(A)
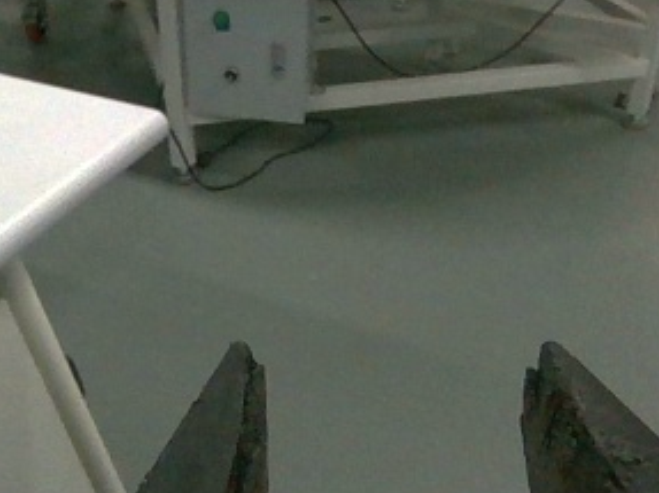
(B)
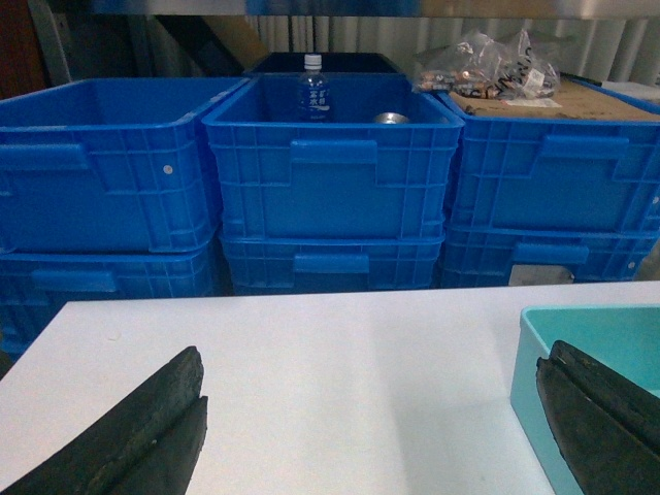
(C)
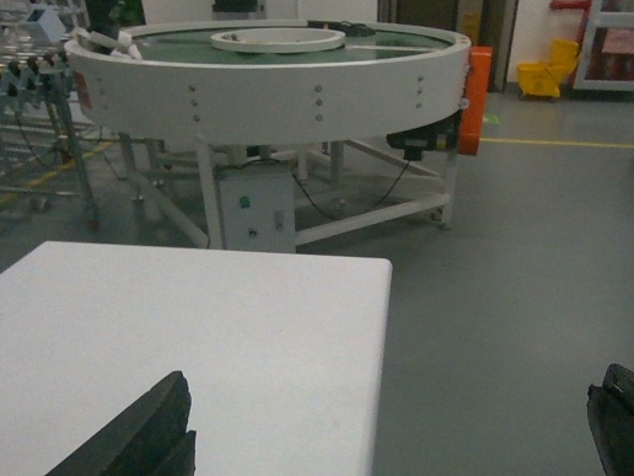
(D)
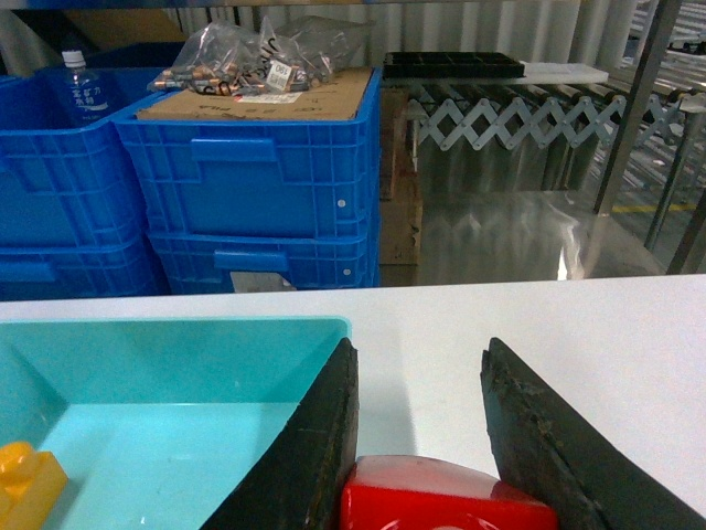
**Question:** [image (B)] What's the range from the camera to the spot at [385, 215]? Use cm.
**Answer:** about 55.7 cm

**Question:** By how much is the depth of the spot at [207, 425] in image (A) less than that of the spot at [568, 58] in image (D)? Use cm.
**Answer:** 185.4 cm

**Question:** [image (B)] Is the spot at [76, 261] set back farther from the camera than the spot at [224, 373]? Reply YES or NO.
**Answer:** YES

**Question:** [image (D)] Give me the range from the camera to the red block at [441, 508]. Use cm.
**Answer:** about 6.4 cm

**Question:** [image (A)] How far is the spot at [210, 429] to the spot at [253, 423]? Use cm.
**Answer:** about 0.7 cm

